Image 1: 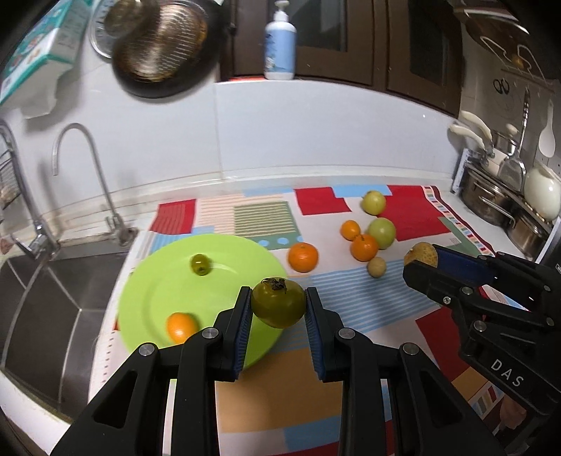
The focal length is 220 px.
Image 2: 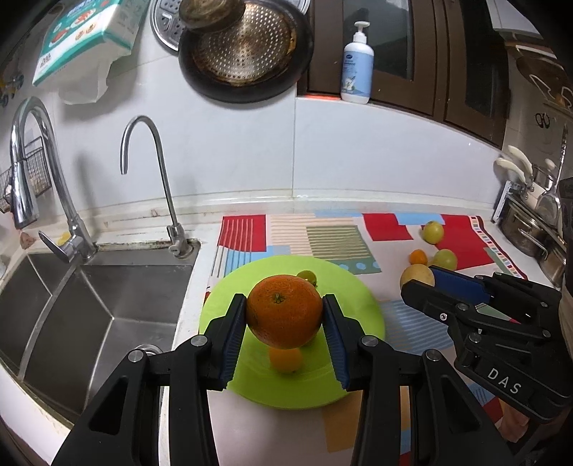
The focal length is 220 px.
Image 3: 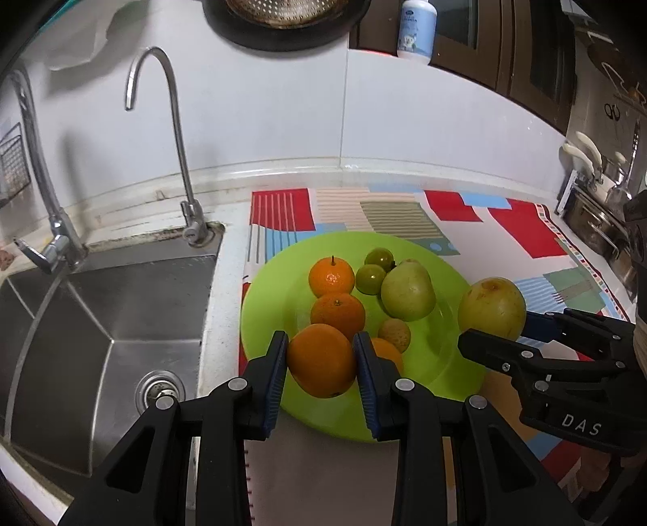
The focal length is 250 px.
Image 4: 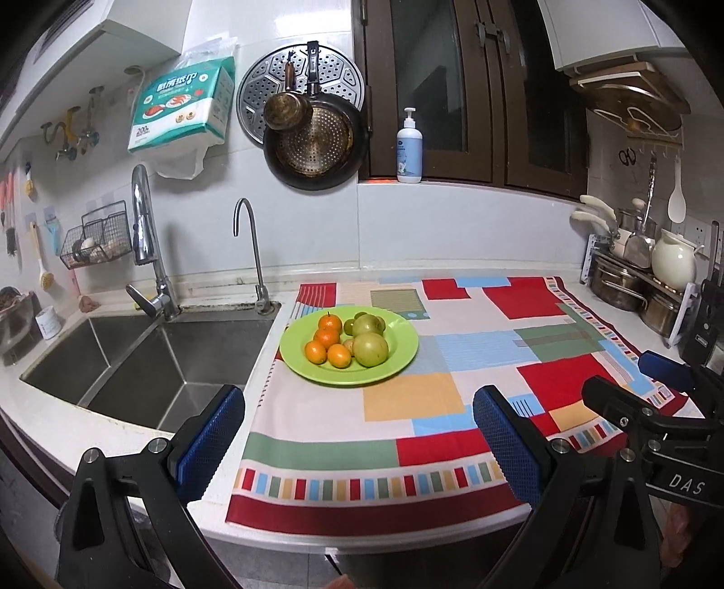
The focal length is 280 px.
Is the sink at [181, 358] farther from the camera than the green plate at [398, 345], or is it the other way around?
The sink.

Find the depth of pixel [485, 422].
About 9.4 cm.

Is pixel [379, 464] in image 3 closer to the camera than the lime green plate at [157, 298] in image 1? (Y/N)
Y.

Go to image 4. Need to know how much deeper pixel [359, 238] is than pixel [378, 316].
About 13.0 cm.

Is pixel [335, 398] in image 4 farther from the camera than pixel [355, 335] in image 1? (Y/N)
Y.

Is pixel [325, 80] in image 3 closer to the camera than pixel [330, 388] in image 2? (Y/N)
N.

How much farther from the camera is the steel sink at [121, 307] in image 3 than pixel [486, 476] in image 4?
10.6 cm.

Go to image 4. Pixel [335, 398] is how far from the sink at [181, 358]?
About 52.2 cm.

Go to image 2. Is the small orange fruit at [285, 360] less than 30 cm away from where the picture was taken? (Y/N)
Y.

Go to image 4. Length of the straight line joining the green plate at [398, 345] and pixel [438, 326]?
About 11.0 cm.

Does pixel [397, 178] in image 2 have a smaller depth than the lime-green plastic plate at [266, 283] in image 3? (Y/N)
N.

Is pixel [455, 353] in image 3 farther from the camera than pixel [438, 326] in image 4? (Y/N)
N.

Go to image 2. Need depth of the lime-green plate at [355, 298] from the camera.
About 27.5 cm.

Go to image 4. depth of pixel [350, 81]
About 46.6 cm.

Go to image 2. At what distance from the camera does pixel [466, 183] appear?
About 45.1 cm.

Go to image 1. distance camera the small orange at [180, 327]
About 18.7 cm.

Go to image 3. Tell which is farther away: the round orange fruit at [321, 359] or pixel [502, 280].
Pixel [502, 280].

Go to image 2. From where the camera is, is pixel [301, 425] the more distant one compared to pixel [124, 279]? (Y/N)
N.

